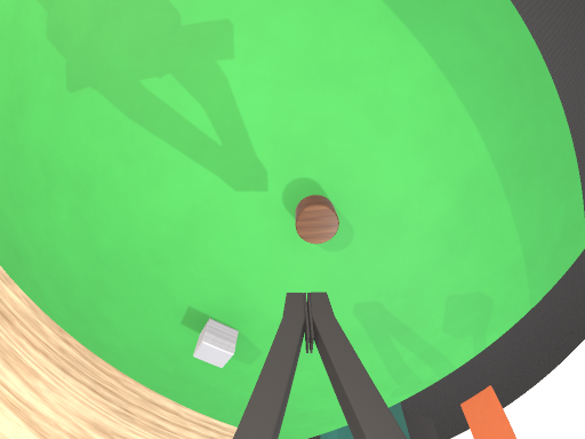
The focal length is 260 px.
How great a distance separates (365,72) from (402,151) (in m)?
0.065

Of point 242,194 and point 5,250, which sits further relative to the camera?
point 5,250

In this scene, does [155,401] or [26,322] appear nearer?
[26,322]

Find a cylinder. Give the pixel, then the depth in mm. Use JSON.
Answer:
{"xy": [315, 220], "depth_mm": 181}

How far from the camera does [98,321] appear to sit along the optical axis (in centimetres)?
26.7

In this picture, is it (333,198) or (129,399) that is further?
(129,399)

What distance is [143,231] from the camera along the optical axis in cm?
20.8

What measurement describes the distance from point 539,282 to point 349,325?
0.299 meters

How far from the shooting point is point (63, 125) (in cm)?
16.3

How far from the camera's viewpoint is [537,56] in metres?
0.134

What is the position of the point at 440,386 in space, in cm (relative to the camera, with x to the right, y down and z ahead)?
(112.8, 127.6, 148.2)

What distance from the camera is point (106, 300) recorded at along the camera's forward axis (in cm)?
24.8

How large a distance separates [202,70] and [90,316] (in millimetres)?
334

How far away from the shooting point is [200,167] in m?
0.186

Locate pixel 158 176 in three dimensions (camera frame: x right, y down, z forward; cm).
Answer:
(-10.7, -3.4, 18.8)

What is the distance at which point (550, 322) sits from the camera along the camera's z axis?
1298 millimetres

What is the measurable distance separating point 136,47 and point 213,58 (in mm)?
66

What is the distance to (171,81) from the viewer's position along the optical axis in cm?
15.7

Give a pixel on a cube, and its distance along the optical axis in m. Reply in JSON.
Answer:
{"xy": [216, 343], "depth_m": 0.229}
